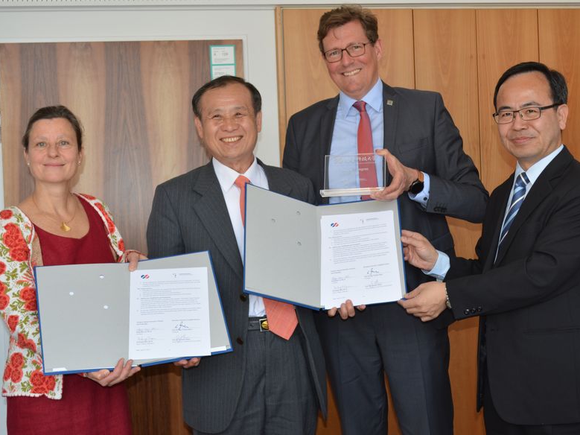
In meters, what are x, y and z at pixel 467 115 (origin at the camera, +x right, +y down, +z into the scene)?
(1.17, -0.67, 3.90)

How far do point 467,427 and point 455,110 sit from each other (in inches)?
83.1

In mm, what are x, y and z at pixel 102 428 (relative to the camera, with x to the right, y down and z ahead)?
(-758, 853, 2417)

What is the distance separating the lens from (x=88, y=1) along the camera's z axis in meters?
3.58

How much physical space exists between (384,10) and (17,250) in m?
2.68

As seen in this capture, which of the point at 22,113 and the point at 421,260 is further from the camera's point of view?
the point at 22,113

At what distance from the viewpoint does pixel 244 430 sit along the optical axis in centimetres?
223

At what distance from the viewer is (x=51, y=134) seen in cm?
249

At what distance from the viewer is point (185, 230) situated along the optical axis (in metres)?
2.30

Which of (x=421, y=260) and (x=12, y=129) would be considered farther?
(x=12, y=129)

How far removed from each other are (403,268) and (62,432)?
1.46 meters

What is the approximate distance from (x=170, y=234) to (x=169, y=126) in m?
1.57

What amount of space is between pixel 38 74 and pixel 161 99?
0.74 metres

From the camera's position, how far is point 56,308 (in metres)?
2.15

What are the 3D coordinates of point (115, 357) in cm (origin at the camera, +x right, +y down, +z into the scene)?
(-64, 51, 217)

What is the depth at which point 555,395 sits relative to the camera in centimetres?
200

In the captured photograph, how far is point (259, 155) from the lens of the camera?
378cm

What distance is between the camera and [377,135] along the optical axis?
2.65 meters

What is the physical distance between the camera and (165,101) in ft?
12.1

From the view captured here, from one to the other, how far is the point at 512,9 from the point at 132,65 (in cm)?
250

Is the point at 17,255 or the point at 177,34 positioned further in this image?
the point at 177,34
